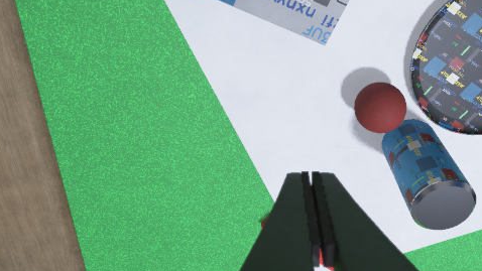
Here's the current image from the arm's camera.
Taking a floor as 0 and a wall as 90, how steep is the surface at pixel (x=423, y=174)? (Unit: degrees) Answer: around 90°
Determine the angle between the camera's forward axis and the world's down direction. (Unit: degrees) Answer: around 34°
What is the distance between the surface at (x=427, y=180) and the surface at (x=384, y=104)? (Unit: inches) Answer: around 3.4 inches
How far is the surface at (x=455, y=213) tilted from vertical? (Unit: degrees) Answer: around 90°
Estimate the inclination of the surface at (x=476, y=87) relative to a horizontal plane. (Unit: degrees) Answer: around 0°
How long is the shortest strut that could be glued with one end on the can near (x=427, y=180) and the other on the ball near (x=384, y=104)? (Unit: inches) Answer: around 0.8 inches
